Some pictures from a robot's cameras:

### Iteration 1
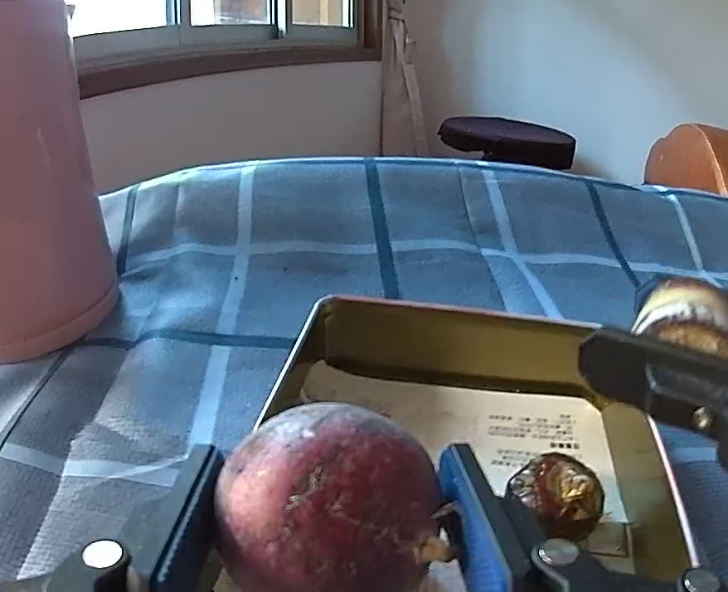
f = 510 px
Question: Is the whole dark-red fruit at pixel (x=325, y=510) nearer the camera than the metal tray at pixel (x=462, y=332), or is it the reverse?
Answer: the whole dark-red fruit

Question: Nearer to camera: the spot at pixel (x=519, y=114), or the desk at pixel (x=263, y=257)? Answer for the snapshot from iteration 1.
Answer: the desk at pixel (x=263, y=257)


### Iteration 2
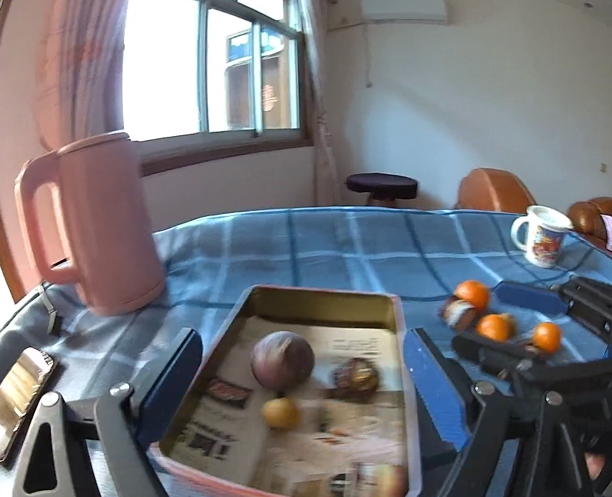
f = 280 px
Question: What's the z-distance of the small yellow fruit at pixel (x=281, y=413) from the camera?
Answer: 16.4 cm

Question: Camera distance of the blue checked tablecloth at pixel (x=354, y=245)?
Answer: 42.3 cm

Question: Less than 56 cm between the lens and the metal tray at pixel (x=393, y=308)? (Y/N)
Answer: Y

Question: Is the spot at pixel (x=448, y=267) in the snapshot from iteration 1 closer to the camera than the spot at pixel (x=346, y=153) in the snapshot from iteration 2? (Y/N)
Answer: Y

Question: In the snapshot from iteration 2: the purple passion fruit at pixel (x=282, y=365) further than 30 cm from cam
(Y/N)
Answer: N

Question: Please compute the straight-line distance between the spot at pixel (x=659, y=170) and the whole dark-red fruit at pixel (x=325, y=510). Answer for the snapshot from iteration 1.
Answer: 205.3 cm

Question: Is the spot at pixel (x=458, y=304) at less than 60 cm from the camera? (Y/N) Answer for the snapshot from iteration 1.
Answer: Y

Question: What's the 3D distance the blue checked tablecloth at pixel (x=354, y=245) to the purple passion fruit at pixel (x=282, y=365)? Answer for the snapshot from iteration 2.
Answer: 26.9 cm

